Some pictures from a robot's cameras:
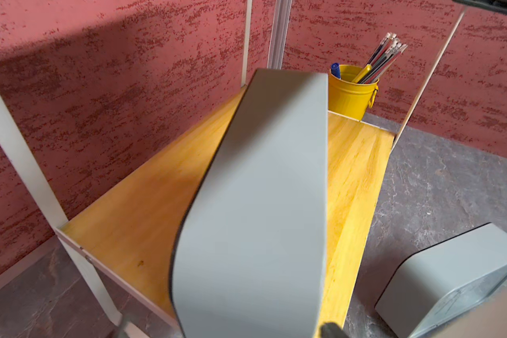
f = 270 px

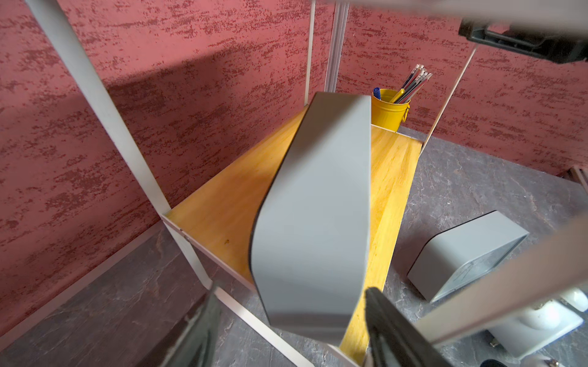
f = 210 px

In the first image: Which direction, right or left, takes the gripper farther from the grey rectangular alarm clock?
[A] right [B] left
[B]

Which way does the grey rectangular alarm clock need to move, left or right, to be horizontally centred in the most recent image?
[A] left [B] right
[A]

